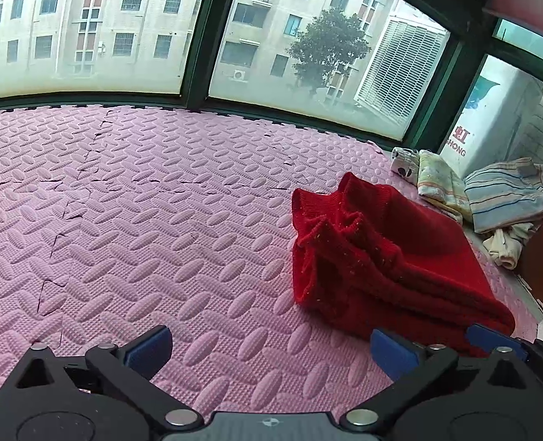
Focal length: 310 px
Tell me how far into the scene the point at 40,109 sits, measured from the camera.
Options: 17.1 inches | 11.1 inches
17.1 inches
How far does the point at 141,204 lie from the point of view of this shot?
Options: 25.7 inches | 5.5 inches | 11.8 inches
11.8 inches
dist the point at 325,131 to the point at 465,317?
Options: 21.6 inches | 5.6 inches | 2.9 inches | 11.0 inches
21.6 inches
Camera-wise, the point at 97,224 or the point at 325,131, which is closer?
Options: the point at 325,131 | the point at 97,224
the point at 97,224
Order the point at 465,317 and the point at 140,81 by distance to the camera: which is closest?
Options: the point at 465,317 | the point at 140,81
the point at 465,317
